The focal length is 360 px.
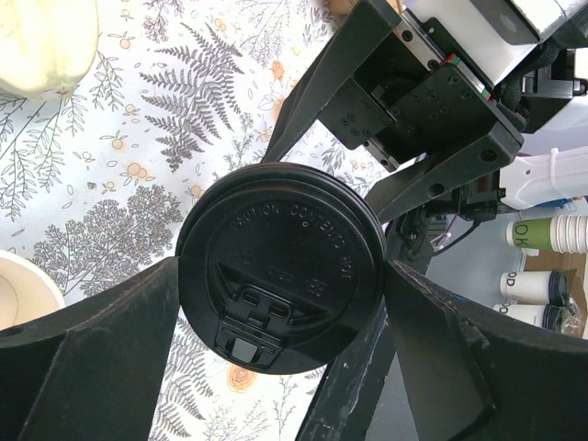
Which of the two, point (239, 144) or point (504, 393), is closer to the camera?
point (504, 393)

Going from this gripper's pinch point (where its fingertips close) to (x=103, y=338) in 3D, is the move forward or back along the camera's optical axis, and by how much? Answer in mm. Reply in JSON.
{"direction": "back", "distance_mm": 65}

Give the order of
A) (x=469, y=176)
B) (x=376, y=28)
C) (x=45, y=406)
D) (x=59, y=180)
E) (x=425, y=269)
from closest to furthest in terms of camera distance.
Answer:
(x=45, y=406) < (x=376, y=28) < (x=469, y=176) < (x=59, y=180) < (x=425, y=269)

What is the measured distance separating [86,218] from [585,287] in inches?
48.30

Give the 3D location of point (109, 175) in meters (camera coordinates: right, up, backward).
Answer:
(-0.146, 0.039, -0.295)

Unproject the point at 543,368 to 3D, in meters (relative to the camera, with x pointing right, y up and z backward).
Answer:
(0.041, -0.023, -0.056)

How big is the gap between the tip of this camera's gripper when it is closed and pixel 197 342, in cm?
22.9

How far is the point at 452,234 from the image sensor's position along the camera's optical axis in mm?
699

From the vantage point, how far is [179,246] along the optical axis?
5.56 inches

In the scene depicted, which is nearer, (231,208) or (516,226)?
(231,208)

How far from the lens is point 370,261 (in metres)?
0.135

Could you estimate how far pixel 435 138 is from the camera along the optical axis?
212mm

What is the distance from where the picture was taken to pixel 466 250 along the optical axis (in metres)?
0.744

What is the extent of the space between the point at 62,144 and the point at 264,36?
0.252m

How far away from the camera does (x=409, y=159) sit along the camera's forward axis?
9.69 inches

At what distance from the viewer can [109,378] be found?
0.088 m

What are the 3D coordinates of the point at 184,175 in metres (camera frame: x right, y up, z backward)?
(-0.096, 0.046, -0.338)

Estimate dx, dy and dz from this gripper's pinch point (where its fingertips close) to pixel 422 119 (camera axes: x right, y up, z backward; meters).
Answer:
(0.080, 0.078, -0.058)

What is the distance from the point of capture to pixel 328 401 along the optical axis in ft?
1.493

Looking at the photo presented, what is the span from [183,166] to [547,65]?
293mm

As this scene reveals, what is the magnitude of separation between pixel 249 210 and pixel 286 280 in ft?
0.101

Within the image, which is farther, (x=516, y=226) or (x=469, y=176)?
(x=516, y=226)

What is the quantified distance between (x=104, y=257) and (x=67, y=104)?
0.404 ft

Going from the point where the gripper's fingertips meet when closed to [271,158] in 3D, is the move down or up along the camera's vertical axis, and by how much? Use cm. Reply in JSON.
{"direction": "up", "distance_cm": 5.6}

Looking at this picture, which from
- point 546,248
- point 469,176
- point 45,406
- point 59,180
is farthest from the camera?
point 546,248

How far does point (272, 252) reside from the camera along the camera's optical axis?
137 millimetres

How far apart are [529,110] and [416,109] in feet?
0.439
